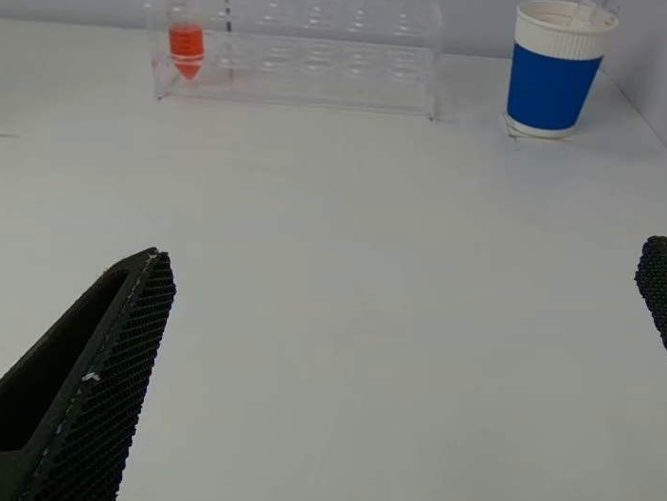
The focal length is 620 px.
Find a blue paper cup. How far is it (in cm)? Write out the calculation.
Location: (557, 50)
Edge pixels: (554, 137), (569, 2)
Size in pixels = √((569 - 554)² + (137 - 2)²) = 136 px
True size ≈ 11.0 cm
Depth = focal length × true size / size in pixels = 620 × 11.0 / 136 = 50.1 cm
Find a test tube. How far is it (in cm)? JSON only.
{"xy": [187, 39], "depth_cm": 50.1}
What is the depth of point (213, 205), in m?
0.394
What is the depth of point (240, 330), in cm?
30.7
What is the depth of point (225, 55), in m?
0.585
